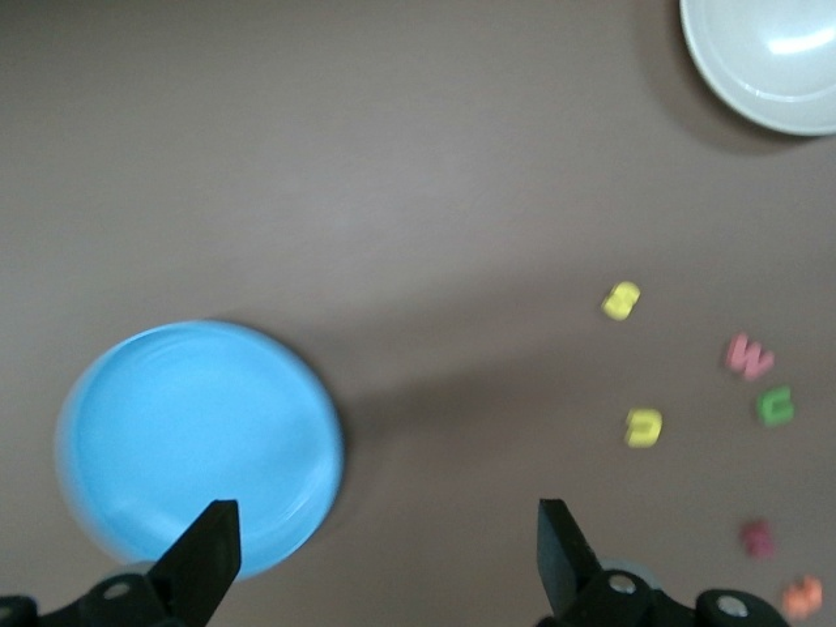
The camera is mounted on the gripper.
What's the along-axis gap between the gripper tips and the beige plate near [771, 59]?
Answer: 22.0 cm
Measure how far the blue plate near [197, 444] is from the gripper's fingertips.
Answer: 27.2 cm
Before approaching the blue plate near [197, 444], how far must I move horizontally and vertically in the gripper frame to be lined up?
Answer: 16.0 cm left, 5.2 cm down
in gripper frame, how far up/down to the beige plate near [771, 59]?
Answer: 23.1 cm up
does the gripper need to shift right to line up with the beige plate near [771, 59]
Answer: Yes
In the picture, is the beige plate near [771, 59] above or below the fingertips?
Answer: Above
